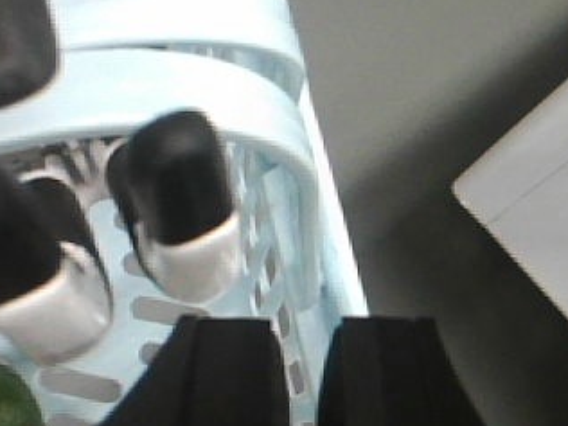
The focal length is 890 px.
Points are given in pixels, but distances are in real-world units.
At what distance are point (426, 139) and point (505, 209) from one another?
585 mm

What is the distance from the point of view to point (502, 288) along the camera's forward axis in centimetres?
144.0

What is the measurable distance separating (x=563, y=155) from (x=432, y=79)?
0.766m

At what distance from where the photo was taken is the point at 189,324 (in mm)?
105

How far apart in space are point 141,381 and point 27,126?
2.51 inches

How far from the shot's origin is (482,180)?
96.9 centimetres

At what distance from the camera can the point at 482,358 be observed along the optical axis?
1.361 meters

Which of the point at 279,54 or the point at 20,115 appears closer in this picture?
the point at 20,115

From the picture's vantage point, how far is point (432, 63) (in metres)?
1.644

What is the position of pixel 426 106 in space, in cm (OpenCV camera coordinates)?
(25.8, -19.2, 158.4)

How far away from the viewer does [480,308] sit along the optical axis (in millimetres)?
1406

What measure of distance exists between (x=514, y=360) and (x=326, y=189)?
48.45 inches

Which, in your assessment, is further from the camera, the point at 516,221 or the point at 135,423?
the point at 516,221

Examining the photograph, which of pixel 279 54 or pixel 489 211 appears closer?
pixel 279 54

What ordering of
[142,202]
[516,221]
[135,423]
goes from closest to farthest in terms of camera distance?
[135,423], [142,202], [516,221]

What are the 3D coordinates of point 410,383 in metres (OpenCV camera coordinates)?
(0.013, 0.018, 0.093)

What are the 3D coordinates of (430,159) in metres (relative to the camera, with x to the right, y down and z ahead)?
(0.254, -0.094, 1.525)

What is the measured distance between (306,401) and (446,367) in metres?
0.195

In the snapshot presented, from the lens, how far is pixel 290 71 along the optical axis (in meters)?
0.197

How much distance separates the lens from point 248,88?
6.79 inches

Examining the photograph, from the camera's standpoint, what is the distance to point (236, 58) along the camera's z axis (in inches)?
7.13

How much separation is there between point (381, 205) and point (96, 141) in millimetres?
1276

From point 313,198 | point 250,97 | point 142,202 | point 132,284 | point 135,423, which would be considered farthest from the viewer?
point 132,284
